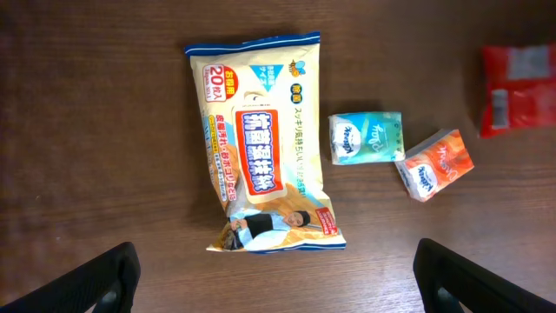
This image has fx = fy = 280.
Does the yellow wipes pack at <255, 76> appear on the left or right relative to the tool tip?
left
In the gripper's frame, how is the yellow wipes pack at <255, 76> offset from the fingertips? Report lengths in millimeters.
21 mm left, then 21 mm up, then 211 mm forward
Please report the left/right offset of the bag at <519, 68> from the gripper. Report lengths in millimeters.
282 mm right
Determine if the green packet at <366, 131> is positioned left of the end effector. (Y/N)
N
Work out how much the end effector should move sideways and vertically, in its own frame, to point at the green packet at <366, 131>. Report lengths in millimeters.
93 mm right, then 34 mm down
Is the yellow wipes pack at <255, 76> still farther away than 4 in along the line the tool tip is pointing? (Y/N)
Y
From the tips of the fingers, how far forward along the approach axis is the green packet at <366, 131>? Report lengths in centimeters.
approx. 20.7 cm
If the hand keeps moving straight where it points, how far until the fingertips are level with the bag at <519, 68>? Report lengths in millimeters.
approx. 267 mm
